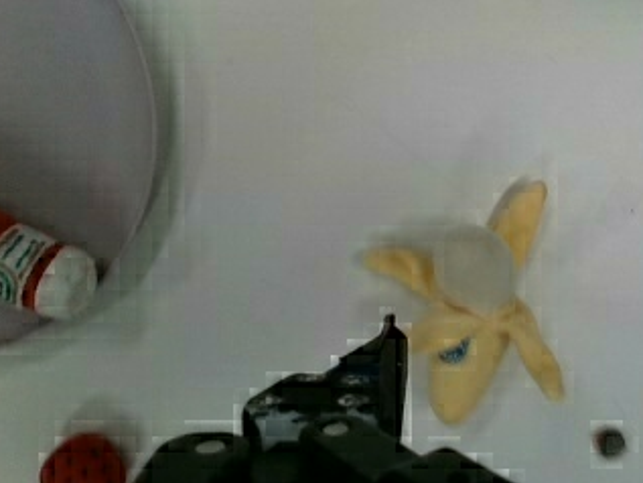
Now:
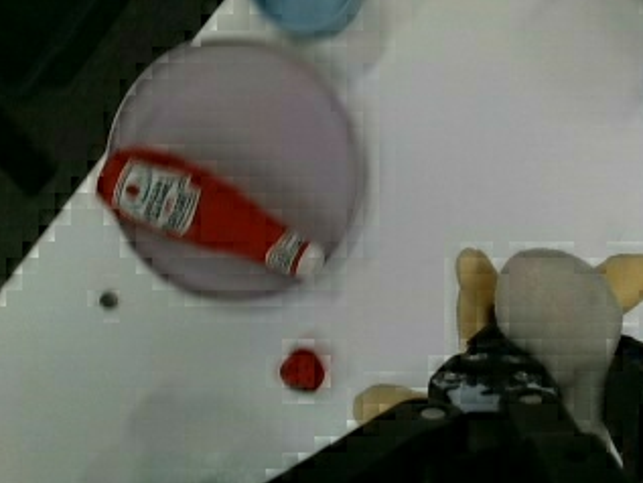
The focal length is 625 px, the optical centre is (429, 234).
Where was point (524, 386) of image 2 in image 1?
on the gripper
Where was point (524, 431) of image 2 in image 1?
on the gripper
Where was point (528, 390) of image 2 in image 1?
on the gripper
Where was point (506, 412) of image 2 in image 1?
on the gripper
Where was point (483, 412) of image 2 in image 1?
on the gripper
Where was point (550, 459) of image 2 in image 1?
on the gripper
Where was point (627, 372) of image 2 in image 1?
on the gripper
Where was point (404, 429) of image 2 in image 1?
on the gripper
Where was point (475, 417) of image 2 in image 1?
on the gripper
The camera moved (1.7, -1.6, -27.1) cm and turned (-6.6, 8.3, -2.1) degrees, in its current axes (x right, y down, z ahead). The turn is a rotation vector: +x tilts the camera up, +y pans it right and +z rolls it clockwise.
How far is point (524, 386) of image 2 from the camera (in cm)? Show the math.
Match in image 1: it moves with the camera, so can't triangulate
Depth ~ 12.1 cm
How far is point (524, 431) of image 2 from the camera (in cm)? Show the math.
Match in image 1: it moves with the camera, so can't triangulate
Depth ~ 9.8 cm
